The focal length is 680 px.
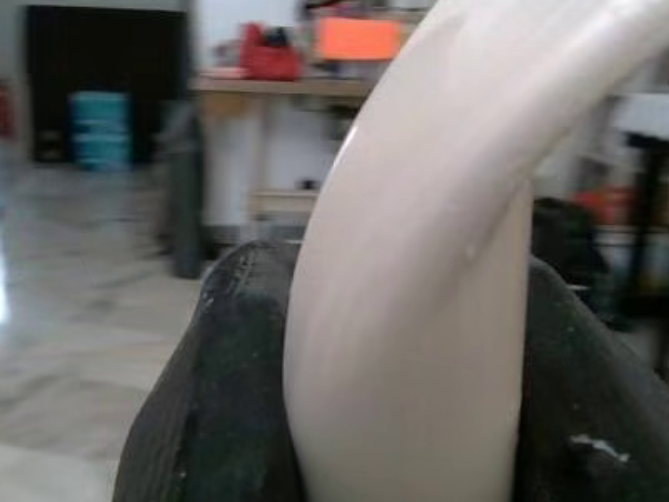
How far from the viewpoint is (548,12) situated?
0.230 ft

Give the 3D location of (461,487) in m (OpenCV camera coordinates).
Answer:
(0.011, 0.021, 0.060)

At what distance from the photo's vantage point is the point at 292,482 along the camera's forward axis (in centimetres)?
5.9

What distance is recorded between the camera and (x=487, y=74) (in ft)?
0.24

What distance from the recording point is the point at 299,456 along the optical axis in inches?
2.38

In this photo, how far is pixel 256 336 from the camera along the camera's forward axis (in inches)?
2.65

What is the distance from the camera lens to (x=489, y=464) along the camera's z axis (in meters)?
0.06

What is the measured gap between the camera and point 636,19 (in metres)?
0.07

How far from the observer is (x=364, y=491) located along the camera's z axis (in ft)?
0.20

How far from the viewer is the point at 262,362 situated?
0.212ft
